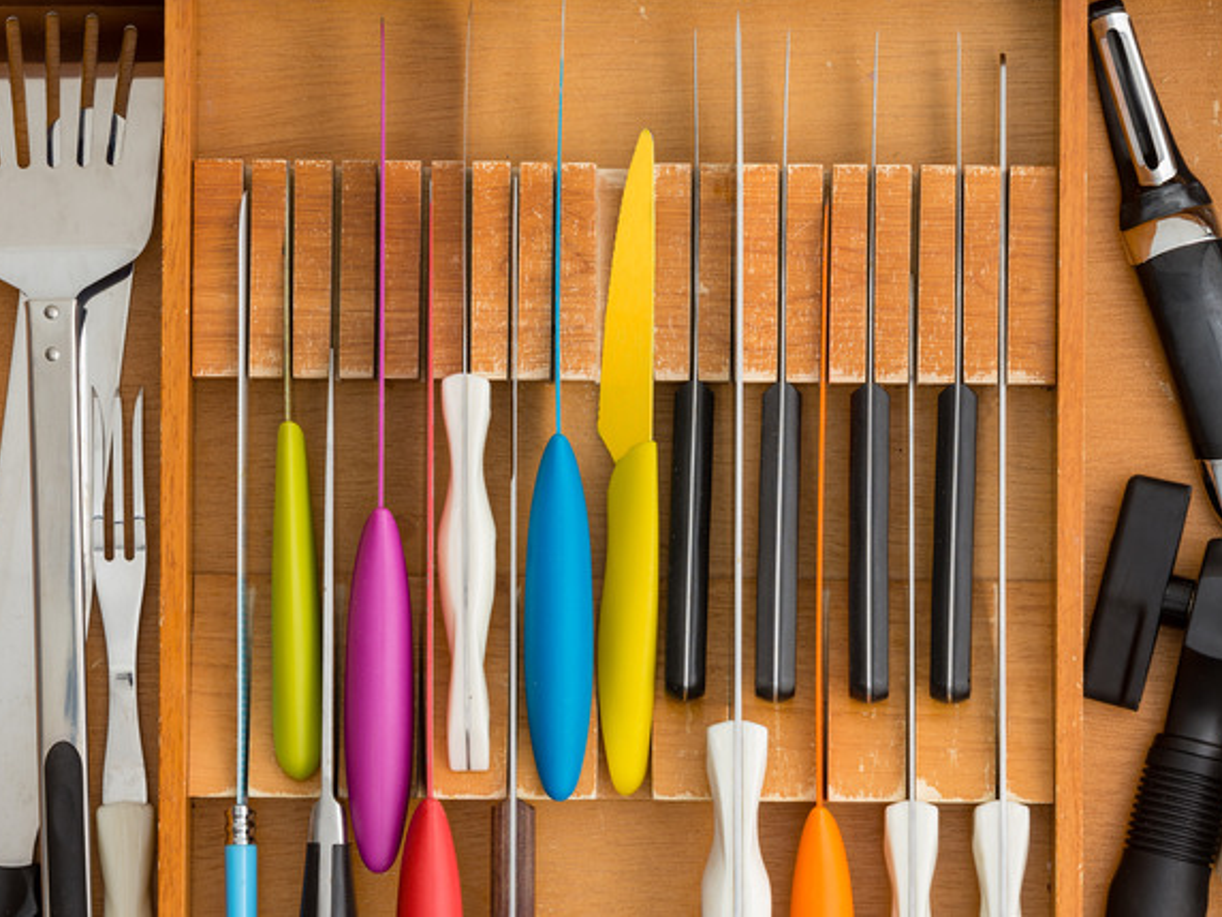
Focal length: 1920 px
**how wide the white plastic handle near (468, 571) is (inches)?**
Approximately 0.7 in.

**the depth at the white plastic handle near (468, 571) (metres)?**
Somewhere near 0.642 m.

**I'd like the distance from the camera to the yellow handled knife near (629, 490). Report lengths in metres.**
Depth: 0.645 m.

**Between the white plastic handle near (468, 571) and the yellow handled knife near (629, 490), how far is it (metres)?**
The distance is about 0.060 m.

